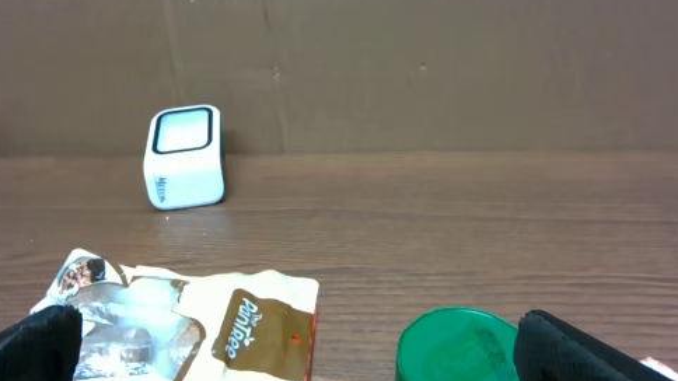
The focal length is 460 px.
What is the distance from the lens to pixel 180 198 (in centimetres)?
51.7

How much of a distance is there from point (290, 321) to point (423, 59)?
1.211 feet

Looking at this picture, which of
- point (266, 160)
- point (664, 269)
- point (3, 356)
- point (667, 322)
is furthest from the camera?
point (266, 160)

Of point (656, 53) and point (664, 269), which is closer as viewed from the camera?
point (664, 269)

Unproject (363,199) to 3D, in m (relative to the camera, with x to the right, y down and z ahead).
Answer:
(0.026, 0.010, 0.520)

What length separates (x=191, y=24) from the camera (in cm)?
58.1

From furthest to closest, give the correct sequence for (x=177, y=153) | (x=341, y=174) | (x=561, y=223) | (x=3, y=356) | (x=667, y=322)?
1. (x=341, y=174)
2. (x=177, y=153)
3. (x=561, y=223)
4. (x=667, y=322)
5. (x=3, y=356)

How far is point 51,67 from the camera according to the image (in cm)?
64.3

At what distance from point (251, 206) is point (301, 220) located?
2.81 inches

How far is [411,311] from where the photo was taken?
364mm

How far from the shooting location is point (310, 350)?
329 millimetres

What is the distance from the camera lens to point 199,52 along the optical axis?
23.53 inches

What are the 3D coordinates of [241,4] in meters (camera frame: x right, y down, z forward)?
(-0.124, -0.237, 0.559)

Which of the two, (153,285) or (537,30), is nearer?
(153,285)

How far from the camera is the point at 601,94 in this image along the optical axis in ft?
1.830

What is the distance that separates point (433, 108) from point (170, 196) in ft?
1.134

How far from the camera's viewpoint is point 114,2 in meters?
0.579

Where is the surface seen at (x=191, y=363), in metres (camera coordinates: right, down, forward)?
(-0.099, 0.116, 0.303)

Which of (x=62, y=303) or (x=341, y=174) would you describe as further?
(x=341, y=174)

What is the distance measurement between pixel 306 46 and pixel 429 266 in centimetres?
32.4

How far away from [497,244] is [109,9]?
1.863 feet

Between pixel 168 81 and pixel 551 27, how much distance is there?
0.496m

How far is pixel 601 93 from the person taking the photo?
557 mm
